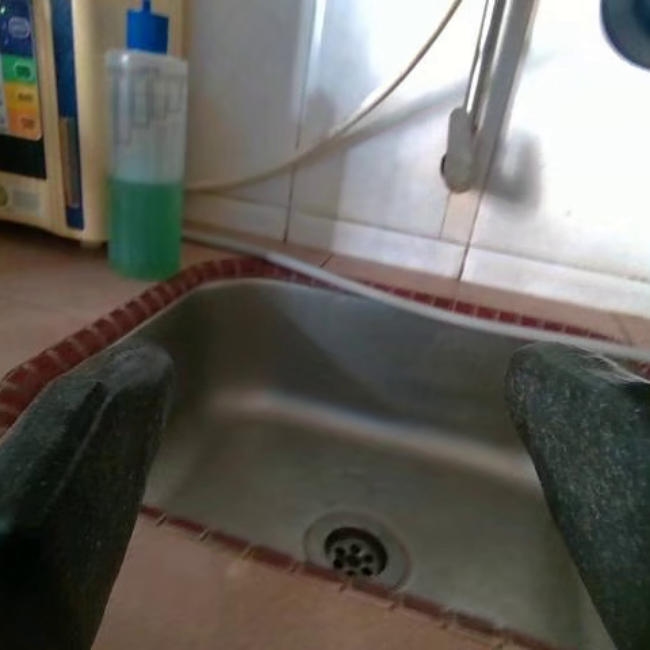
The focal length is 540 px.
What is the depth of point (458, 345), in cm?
49.2
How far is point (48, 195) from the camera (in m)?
0.452
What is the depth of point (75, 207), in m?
0.450
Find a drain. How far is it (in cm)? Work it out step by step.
Location: (348, 542)
Endpoints: (307, 536), (406, 557)
Size in the image = √((406 − 307)² + (557 − 536)²) = 101 px
Real size ≈ 8.1 cm
Depth = focal length × real size ÷ size in the image = 540 × 8.1 ÷ 101 = 43.3 cm
